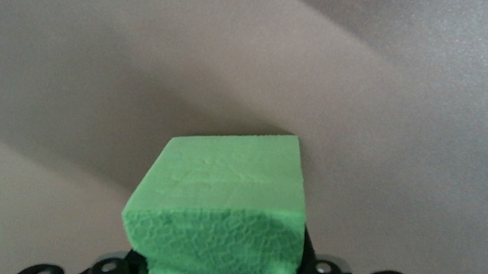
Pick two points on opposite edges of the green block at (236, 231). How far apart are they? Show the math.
Actual span ≈ 5.8 cm
Edges: (126, 231), (303, 231)
Span in pixels = 303 − 126 = 177 px
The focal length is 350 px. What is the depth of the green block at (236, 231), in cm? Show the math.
Distance = focal length × actual span ÷ span in pixels = 350 × 5.8 ÷ 177 = 11.5 cm
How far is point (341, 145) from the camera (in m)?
0.160
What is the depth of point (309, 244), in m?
0.133
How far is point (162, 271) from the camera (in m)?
0.118
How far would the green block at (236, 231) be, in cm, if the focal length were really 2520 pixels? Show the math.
Distance = focal length × actual span ÷ span in pixels = 2520 × 5.8 ÷ 177 = 82.6 cm
